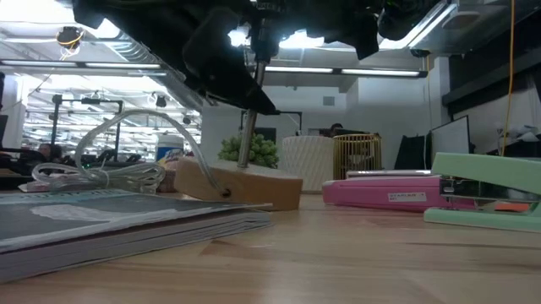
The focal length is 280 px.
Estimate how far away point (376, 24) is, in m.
0.421
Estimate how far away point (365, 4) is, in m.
0.302
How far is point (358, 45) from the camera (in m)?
0.440
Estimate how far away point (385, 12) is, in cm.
40.8
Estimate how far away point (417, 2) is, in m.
0.384
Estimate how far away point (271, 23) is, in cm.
41.9
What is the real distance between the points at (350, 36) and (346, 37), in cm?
0.6
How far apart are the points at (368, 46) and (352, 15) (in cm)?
12.6
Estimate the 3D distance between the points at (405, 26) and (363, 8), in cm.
14.6
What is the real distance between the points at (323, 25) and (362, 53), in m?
0.108
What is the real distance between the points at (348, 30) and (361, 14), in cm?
6.6
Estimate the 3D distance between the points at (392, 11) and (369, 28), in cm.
3.6
